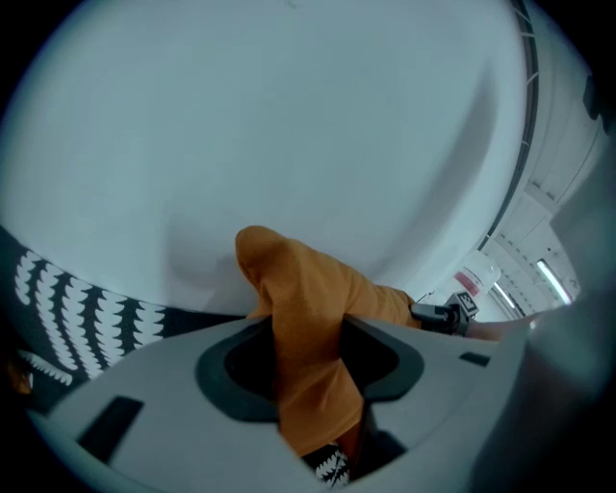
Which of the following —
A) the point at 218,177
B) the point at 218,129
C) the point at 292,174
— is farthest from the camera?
the point at 292,174

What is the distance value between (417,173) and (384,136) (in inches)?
3.69

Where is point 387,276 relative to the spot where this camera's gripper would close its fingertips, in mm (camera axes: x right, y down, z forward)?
(209, 34, 261)

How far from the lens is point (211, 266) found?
0.151 meters

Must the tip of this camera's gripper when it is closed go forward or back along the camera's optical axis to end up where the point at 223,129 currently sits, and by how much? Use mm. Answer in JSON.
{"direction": "back", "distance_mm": 29}

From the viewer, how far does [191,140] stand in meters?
0.075

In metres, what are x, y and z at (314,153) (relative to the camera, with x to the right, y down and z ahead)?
(0.005, -0.082, 0.117)

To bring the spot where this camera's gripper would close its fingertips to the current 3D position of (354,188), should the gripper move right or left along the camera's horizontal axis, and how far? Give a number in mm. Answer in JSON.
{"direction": "right", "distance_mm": 44}

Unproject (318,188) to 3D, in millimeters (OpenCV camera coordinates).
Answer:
(9, -57, 140)

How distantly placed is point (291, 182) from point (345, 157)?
59mm

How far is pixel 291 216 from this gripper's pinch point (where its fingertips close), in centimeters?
9.7

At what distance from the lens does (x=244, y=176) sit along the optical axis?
109mm

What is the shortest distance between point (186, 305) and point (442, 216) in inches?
22.36

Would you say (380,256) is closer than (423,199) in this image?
No

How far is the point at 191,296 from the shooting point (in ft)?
0.544

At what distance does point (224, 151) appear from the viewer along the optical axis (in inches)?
3.58

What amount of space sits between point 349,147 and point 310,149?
4.1 centimetres

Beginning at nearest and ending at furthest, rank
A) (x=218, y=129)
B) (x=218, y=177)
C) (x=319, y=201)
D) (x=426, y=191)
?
(x=218, y=129), (x=218, y=177), (x=319, y=201), (x=426, y=191)

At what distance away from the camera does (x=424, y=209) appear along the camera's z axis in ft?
0.788

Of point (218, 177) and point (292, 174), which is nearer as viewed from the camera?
point (218, 177)

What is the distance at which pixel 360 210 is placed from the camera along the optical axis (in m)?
0.179

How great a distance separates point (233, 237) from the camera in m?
0.140

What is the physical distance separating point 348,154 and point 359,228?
10.5 cm

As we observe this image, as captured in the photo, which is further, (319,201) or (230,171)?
(319,201)

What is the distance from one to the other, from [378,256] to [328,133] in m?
0.241

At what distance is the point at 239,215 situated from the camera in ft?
0.420

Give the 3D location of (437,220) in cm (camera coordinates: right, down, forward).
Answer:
(32.3, -6.4, 29.3)
